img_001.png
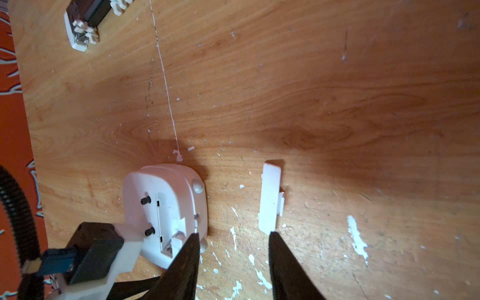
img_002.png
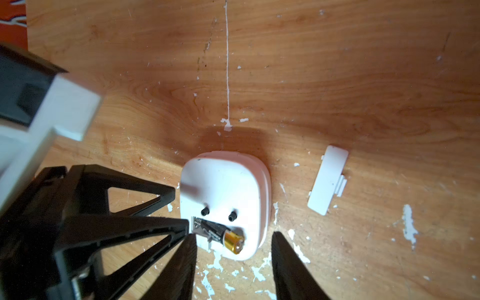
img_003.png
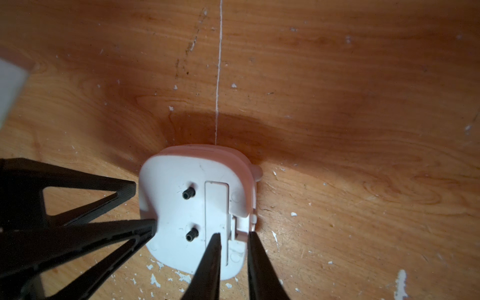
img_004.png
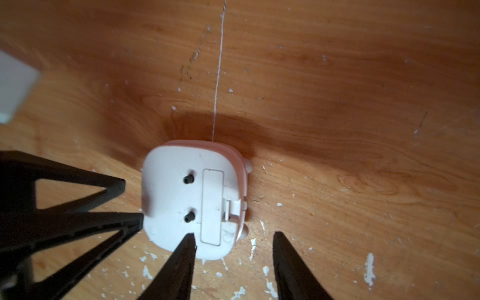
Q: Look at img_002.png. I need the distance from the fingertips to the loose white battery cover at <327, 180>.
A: 102 mm.
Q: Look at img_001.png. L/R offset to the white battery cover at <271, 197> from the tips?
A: 30 mm to the right.
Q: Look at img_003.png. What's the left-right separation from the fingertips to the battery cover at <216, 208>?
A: 14 mm to the left.
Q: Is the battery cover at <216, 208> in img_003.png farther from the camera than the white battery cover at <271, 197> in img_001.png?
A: No.
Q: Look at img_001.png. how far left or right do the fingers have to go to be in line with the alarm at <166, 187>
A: 64 mm to the left.
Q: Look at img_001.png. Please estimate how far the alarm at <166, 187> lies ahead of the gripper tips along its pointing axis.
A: 59 mm.
